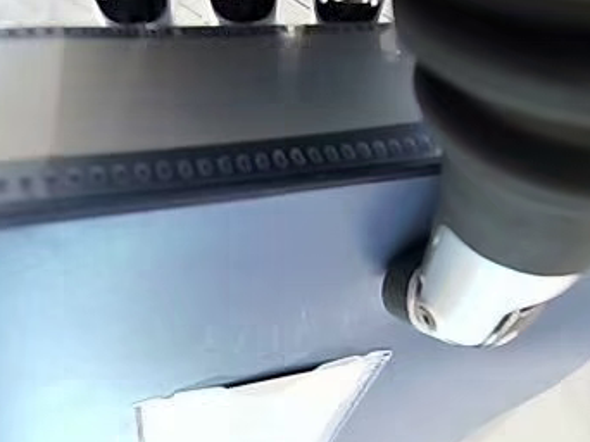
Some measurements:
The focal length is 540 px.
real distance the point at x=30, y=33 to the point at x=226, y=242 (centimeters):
4.8
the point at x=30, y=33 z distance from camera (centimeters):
9.5
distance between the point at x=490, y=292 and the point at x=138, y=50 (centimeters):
7.7
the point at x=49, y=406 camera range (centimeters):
11.7
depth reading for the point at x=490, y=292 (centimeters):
9.7
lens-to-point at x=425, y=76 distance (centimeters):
8.3
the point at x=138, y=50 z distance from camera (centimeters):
10.0
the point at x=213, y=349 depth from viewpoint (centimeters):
12.1
